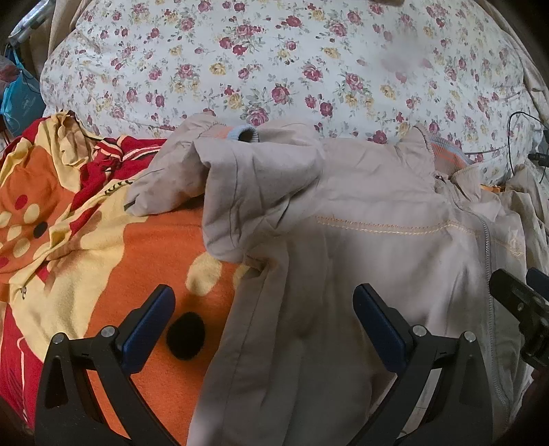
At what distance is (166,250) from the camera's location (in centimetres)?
15.1

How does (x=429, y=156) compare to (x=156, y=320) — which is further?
(x=429, y=156)

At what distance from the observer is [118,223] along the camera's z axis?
15.6 cm

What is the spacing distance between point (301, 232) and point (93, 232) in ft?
0.59

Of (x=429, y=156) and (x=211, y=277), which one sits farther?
(x=429, y=156)

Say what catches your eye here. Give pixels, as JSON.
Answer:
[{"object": "blue bag", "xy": [21, 100]}]

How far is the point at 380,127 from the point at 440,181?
119 mm

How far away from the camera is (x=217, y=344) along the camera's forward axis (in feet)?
0.35

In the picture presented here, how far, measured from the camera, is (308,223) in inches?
6.07

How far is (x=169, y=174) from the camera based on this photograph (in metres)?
0.13

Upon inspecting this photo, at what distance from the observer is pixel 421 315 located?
9.5 centimetres

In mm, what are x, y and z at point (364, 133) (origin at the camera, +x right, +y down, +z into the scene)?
(143, -128, 256)

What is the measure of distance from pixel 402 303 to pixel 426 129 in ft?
0.90

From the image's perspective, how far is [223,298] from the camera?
0.13 metres

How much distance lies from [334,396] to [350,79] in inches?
13.38

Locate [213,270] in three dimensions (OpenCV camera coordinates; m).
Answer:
(-0.035, 0.032, 0.141)

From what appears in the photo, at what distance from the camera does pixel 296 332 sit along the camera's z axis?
0.343 feet
